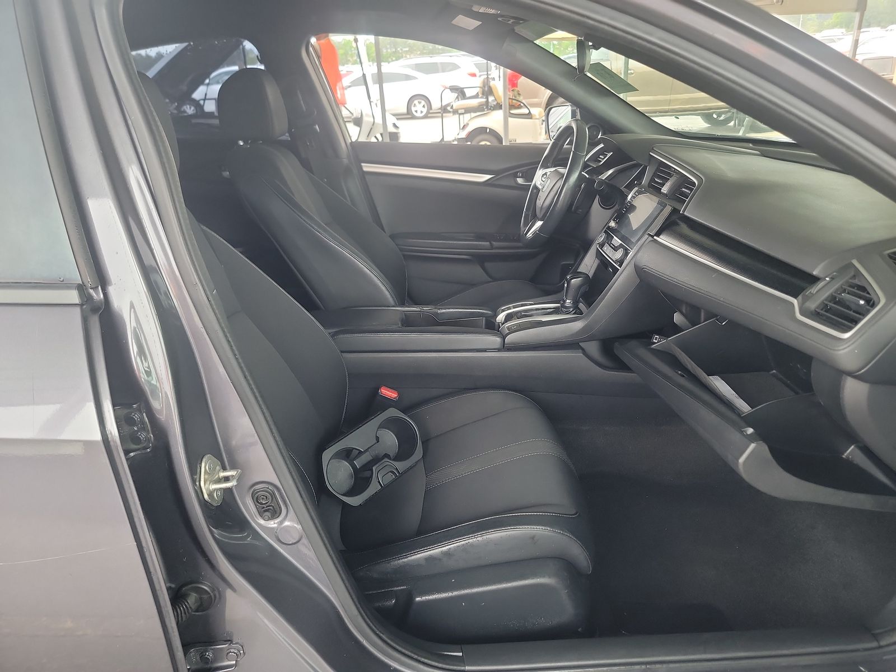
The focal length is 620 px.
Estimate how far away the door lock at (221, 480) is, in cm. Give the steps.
Opposite edges: (232, 469), (212, 506)
True size ≈ 4.6 cm
Size in pixels = sqrt((232 - 212)^2 + (506 - 469)^2) = 42 px
Depth = focal length * true size / size in pixels = 620 * 4.6 / 42 = 67.9 cm
